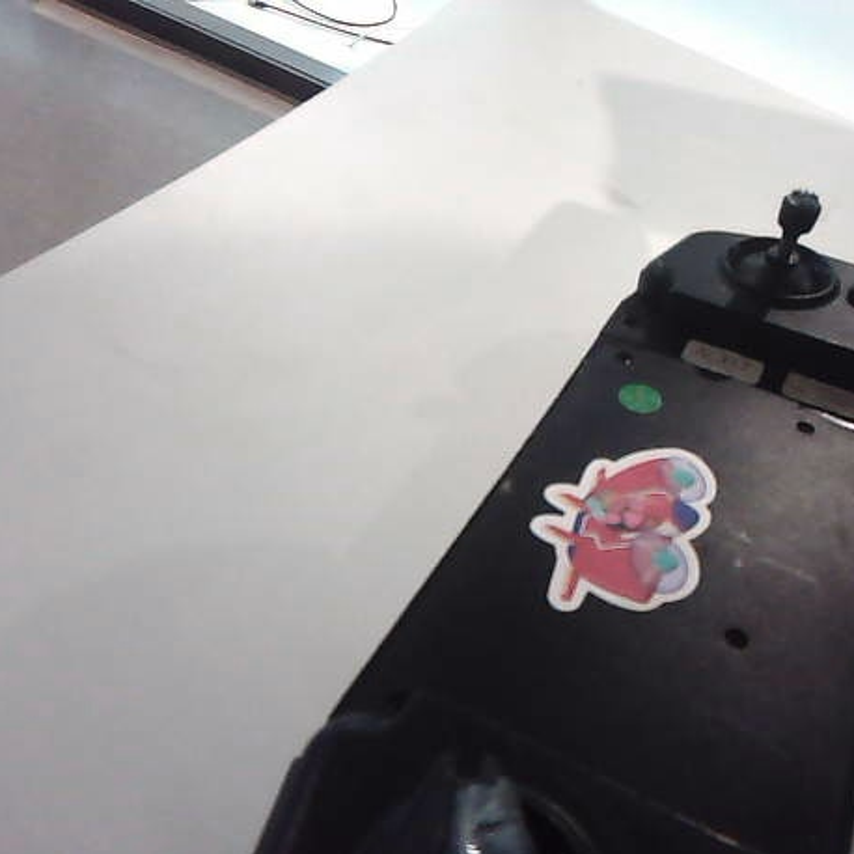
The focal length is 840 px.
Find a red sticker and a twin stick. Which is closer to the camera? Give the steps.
Red sticker: at (627, 530), depth ≈ 16.4 cm
Twin stick: at (795, 222), depth ≈ 21.0 cm
Comparison: 16.4 < 21.0
Answer: red sticker
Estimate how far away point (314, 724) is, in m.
0.15
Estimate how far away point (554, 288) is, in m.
0.26
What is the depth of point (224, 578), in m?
0.17
